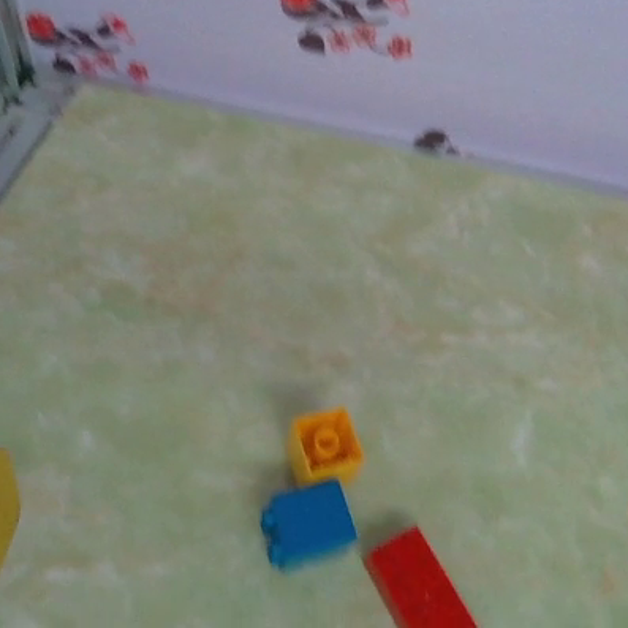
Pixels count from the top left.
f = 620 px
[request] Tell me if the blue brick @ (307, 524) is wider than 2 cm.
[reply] yes
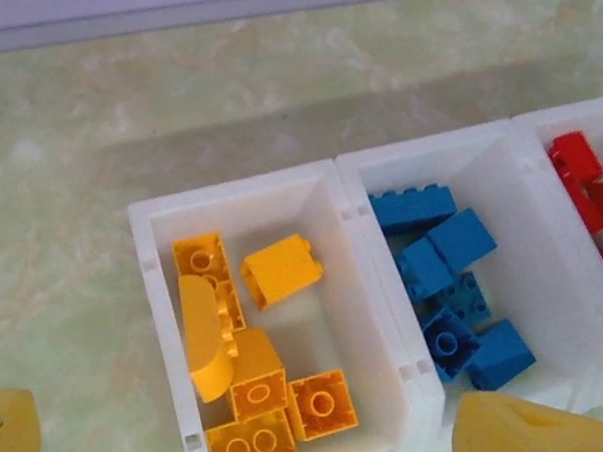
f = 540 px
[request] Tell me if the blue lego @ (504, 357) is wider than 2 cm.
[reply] yes
